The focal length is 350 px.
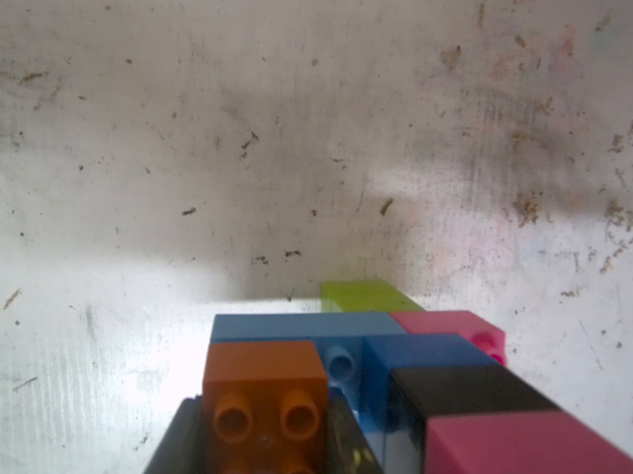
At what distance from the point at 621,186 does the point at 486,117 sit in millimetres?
80

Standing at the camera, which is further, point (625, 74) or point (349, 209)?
point (625, 74)

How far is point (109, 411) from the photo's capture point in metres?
0.15

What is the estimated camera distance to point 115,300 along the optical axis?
148 mm

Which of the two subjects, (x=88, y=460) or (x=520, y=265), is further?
(x=520, y=265)

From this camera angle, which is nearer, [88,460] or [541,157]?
[88,460]

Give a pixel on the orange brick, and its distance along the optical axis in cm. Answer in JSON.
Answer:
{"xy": [264, 428], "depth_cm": 8.7}

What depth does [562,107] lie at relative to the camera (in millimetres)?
186

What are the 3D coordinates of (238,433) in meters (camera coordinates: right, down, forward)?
(-0.019, 0.044, 0.085)

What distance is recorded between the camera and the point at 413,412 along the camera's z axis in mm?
93

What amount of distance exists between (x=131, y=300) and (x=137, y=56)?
0.10m

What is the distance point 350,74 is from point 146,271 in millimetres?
124

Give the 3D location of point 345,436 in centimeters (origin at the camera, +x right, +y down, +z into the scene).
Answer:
(0.6, 4.1, 8.2)

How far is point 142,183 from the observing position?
0.471 feet

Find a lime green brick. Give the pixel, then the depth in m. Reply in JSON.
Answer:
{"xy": [362, 295], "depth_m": 0.164}

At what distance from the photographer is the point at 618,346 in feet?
0.70

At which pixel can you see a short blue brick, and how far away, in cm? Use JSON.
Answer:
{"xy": [417, 351], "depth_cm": 11.9}

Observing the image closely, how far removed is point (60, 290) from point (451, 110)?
0.19 metres

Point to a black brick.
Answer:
(465, 390)

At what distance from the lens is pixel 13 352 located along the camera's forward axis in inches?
5.53

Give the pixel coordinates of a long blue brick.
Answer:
(280, 326)

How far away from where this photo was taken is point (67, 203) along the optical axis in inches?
5.40
